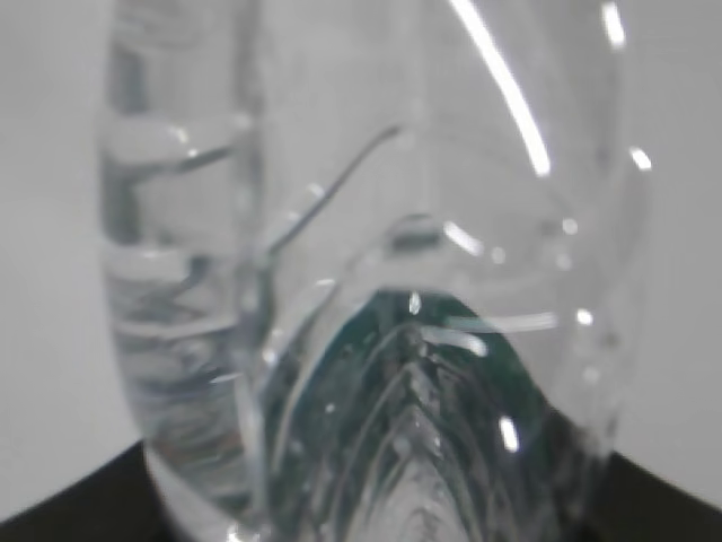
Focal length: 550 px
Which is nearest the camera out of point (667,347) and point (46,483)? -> Point (667,347).
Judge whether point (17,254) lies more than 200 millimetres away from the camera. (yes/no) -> Yes.
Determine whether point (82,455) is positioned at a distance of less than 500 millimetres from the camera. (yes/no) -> Yes.
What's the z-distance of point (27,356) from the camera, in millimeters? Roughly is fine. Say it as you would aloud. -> Three hundred forty-seven millimetres.
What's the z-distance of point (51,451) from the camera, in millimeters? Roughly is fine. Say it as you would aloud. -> Three hundred seventy-two millimetres.
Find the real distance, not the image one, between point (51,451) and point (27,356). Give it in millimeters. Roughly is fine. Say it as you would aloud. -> Seventy-two millimetres.
